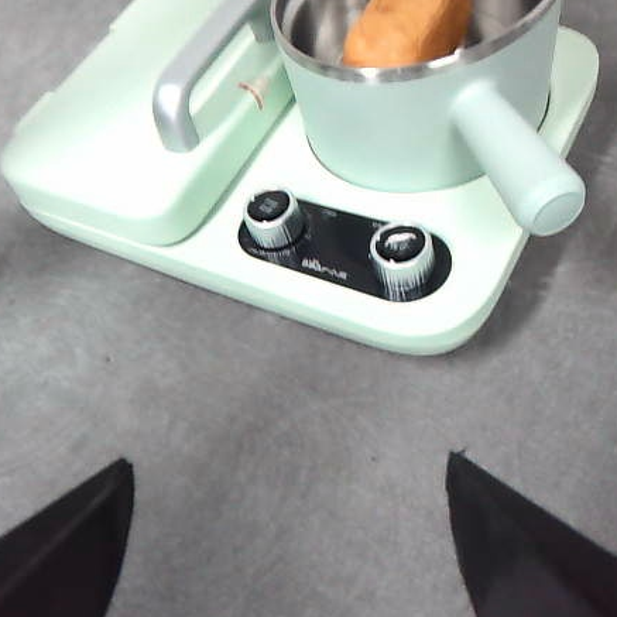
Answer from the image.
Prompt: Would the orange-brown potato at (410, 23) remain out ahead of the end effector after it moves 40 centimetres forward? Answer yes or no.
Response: no

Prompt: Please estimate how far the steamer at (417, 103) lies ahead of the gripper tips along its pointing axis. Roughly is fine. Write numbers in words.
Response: twenty-three centimetres

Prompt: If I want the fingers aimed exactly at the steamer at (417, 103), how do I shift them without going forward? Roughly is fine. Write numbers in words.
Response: six centimetres to the right and six centimetres up

